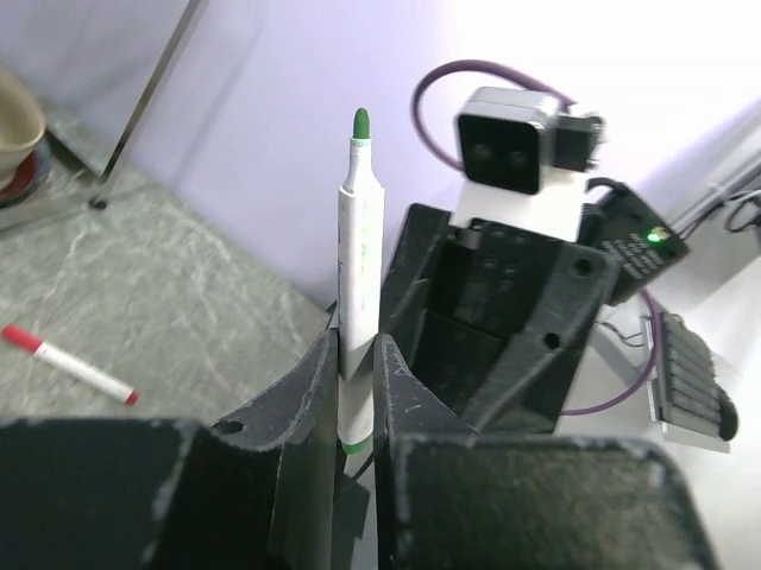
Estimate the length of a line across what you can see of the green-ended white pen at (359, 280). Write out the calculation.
True span ≈ 1.2 cm
Endpoints: (340, 280), (381, 281)
Span in pixels = √((381 − 340)² + (281 − 280)²) = 41 px
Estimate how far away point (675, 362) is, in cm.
61.5
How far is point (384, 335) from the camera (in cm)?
13.8
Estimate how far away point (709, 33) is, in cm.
61.4
